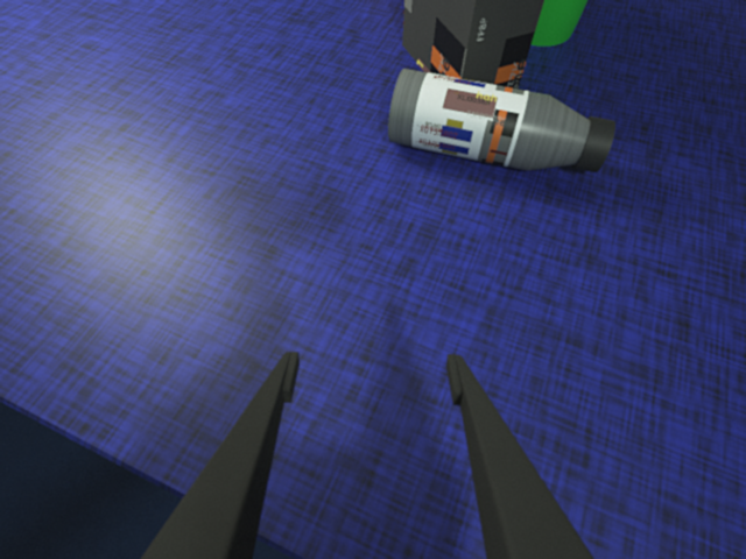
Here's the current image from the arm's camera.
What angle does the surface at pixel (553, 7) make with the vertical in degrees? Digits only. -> 2
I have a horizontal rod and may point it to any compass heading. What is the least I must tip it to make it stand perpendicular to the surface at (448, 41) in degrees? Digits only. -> 0
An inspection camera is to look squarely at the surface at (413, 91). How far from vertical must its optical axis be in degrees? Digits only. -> 25
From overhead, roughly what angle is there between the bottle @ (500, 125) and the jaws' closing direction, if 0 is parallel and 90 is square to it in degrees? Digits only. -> 16
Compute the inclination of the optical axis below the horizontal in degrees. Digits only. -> 58
